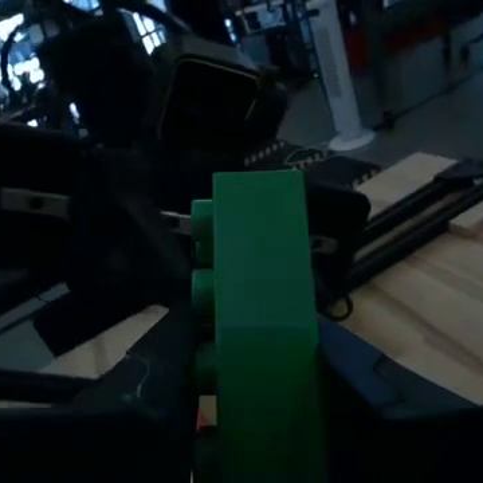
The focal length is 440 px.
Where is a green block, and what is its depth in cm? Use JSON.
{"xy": [269, 388], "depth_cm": 7.7}
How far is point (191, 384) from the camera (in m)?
0.080
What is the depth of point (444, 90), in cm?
298.1
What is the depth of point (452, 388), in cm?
35.3
